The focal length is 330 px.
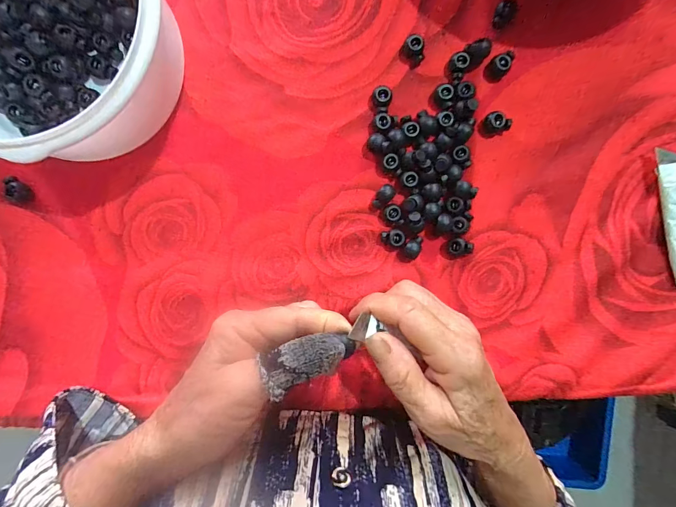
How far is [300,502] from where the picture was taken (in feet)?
0.61

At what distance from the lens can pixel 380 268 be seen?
0.26 metres

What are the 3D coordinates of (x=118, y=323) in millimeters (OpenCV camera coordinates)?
(-169, 53, 254)

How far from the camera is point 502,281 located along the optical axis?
0.845 ft

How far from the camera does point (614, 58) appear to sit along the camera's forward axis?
260mm

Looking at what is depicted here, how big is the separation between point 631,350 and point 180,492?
337 mm

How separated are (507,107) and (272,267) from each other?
222mm

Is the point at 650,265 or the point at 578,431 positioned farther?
the point at 578,431

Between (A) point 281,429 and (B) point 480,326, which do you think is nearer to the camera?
(A) point 281,429

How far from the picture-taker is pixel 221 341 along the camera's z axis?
187 millimetres

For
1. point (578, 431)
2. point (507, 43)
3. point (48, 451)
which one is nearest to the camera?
point (48, 451)

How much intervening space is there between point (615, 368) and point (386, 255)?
204mm

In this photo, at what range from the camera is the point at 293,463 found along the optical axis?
0.673 feet

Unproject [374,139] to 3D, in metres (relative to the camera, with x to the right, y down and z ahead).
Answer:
(0.027, -0.086, 0.250)

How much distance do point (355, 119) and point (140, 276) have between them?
206 millimetres

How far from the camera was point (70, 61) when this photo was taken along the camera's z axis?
22.8cm

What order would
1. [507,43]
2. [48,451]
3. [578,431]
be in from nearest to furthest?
[48,451] → [507,43] → [578,431]

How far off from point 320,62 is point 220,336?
212mm

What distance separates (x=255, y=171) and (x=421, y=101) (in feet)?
0.46

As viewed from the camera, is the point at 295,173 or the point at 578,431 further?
the point at 578,431

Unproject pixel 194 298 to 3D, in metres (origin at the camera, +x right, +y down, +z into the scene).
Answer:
(-0.111, 0.035, 0.258)

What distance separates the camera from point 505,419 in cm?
19.4

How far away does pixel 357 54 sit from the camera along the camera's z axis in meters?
0.26
